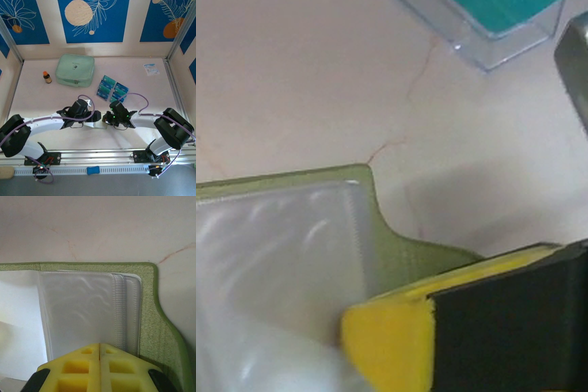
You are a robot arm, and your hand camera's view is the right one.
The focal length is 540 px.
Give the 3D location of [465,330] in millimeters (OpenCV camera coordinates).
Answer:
(17, 32, 129)

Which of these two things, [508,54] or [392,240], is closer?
[392,240]

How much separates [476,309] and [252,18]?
107mm

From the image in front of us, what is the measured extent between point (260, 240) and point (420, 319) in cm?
5.4

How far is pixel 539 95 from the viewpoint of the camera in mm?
258

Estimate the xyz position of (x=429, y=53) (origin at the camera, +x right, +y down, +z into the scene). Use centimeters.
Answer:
(1.4, -5.5, 21.2)

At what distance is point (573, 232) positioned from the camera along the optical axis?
0.869ft

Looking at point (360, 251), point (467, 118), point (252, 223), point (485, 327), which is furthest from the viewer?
point (467, 118)

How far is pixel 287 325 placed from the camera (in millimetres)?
157

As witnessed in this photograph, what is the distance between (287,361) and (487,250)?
0.100 metres

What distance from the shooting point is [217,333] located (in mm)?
141

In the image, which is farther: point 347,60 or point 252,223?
point 347,60

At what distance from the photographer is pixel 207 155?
0.146 meters

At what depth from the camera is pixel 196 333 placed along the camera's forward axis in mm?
138

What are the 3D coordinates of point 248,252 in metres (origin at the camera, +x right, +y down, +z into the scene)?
(-0.042, 0.017, 0.151)

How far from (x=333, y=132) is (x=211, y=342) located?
77 millimetres

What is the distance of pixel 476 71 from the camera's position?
0.752 ft

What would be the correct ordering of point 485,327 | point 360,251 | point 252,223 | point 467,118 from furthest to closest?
point 467,118, point 360,251, point 252,223, point 485,327

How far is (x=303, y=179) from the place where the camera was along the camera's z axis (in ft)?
0.547

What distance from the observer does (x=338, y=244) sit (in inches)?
6.81

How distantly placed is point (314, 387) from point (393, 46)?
0.122 m

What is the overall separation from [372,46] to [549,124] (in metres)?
0.106
